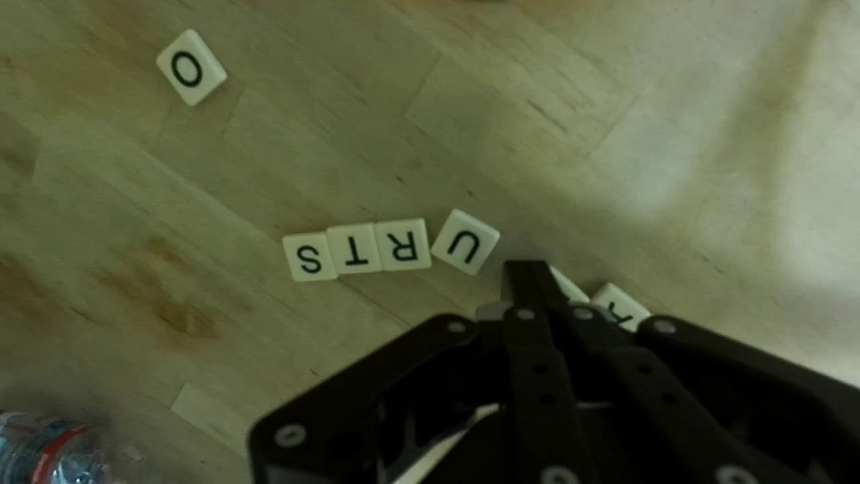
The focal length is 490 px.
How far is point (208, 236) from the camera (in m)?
0.197
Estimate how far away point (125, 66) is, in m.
0.176
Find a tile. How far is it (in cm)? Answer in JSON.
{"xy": [467, 239], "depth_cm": 17.1}
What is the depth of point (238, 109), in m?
0.173
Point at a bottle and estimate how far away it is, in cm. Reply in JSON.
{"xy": [52, 448], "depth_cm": 21.6}
